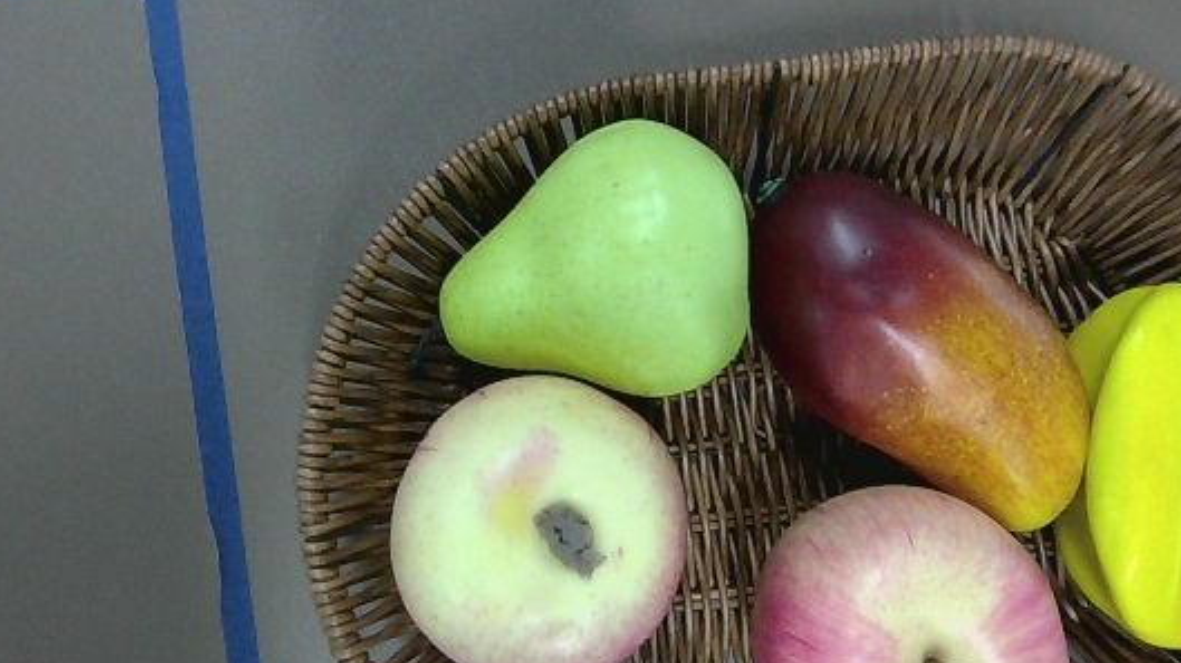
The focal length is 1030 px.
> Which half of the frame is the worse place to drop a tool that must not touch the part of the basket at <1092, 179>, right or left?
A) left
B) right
B) right
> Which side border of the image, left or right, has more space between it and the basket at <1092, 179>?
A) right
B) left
B) left
